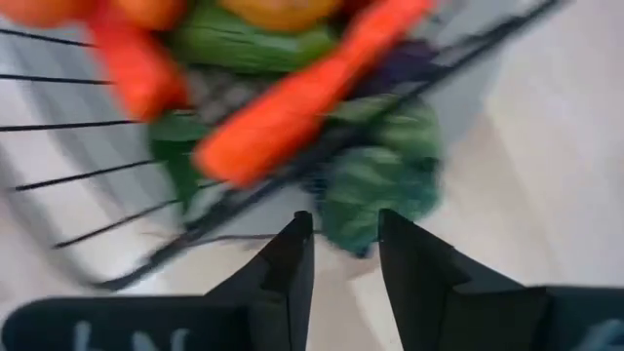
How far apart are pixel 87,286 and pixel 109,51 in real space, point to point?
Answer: Approximately 21.4 cm.
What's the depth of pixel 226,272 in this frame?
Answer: Roughly 25.6 cm.
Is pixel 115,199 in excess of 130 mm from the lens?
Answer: yes
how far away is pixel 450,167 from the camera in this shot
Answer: Looks like 22.5 cm.
